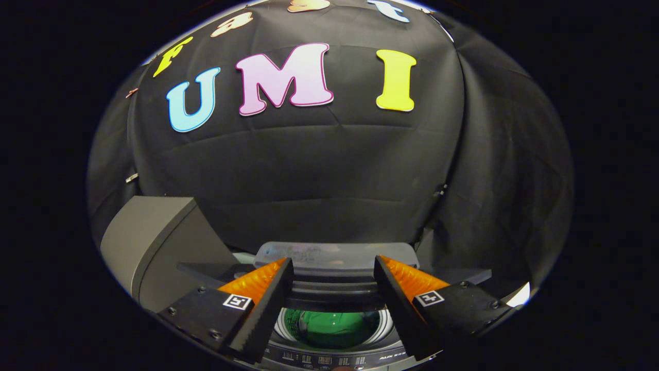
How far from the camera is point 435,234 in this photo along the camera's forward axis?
883 mm

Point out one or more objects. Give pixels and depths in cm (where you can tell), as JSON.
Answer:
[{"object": "top-loading washing machine", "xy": [329, 358]}, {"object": "black cloth wall", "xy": [319, 175], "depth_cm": 71.2}, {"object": "green garment", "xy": [332, 327]}]

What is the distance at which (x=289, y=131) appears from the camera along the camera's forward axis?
59.3 cm

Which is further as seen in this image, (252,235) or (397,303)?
(252,235)

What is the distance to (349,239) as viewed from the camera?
97.2 centimetres

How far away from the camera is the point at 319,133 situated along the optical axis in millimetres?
607

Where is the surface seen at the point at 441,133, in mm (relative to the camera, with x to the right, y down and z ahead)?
(492, -311, 611)

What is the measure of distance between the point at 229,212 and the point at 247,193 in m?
0.21

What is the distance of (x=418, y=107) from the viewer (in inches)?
21.56

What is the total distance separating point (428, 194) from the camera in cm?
80.7

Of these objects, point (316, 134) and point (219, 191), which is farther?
point (219, 191)

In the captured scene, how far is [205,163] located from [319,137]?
1.836 ft

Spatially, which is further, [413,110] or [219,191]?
[219,191]

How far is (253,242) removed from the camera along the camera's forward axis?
3.106 feet

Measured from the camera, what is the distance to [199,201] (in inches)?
28.84

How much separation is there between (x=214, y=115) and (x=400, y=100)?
0.76 m

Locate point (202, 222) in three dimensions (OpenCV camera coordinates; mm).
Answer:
(-244, 64, 238)

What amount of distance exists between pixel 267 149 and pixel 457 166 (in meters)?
0.89
